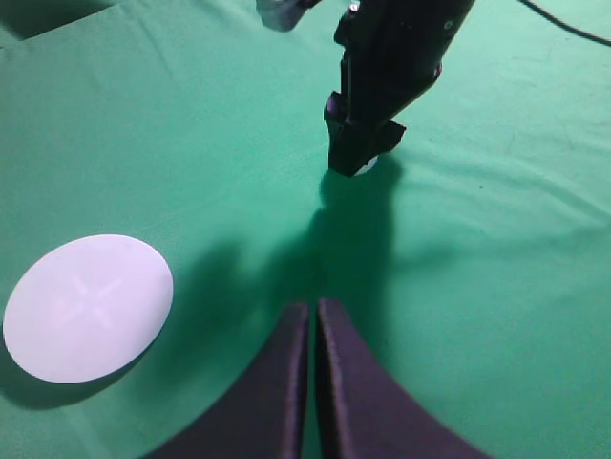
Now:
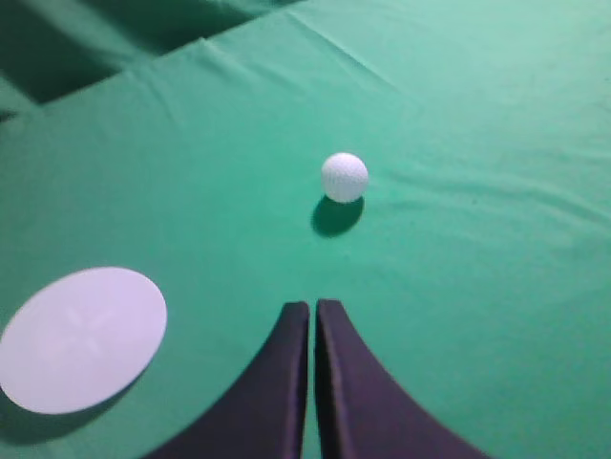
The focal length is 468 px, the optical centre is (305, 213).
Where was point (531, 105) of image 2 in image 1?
[543, 84]
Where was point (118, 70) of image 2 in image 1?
[107, 4]
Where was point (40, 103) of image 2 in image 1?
[23, 38]
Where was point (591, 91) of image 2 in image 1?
[604, 73]
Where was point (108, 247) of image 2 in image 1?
[108, 210]
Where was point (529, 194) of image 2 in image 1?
[534, 183]
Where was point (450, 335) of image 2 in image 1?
[450, 323]
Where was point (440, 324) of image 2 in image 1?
[442, 313]
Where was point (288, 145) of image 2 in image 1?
[293, 109]
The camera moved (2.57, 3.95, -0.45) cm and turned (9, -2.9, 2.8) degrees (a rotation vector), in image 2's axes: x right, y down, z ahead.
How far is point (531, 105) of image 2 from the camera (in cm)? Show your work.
Match in image 1: (543, 84)
Lens distortion: small
Corrected for the turn = (543, 84) rotated by (-9, 2.9, -2.8) degrees = (560, 146)
Shift in y = 146 − 105 = 41 px
Pixels from centre = 146 − 213 = -67 px
Depth = (focal length × move down − pixels from centre × move ahead) / shift = (468 × 3.95 − (-67) × (-0.45)) / 41 = (1848.6 − 30.15) / 41 = 1818.45 / 41 = 44.4 cm
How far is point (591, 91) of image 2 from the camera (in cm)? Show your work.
Match in image 1: (604, 73)
Lens distortion: small
Corrected for the turn = (604, 73) rotated by (-9, 2.9, -2.8) degrees = (621, 132)
Shift in y = 132 − 91 = 41 px
Pixels from centre = 132 − 213 = -81 px
Depth = (focal length × move down − pixels from centre × move ahead) / shift = (468 × 3.95 − (-81) × (-0.45)) / 41 = (1848.6 − 36.45) / 41 = 1812.15 / 41 = 44.2 cm
